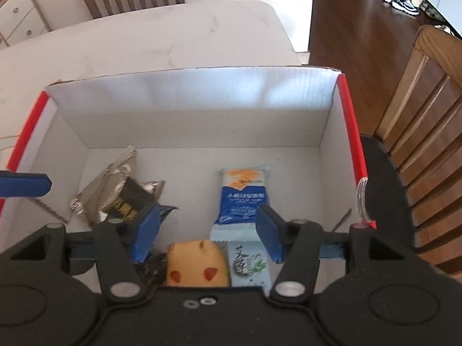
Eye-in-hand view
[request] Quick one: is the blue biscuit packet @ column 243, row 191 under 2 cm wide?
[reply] no
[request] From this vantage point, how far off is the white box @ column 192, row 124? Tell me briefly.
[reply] Around 27.5 cm.
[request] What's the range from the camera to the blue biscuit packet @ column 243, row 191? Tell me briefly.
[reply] Estimated at 23.4 cm.
